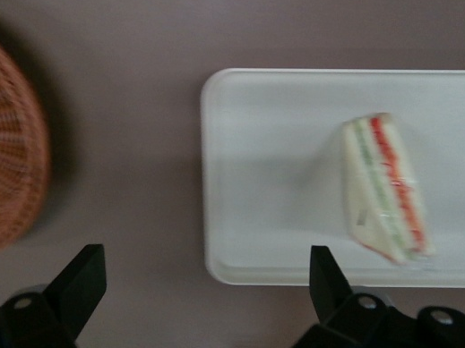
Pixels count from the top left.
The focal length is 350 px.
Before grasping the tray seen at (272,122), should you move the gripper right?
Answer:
yes
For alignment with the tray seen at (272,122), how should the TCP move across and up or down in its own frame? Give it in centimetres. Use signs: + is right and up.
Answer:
(5.3, 3.3)
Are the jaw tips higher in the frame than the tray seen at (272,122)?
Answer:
no
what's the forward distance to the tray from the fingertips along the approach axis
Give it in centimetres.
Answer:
22.2
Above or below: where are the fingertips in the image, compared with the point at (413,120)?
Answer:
below
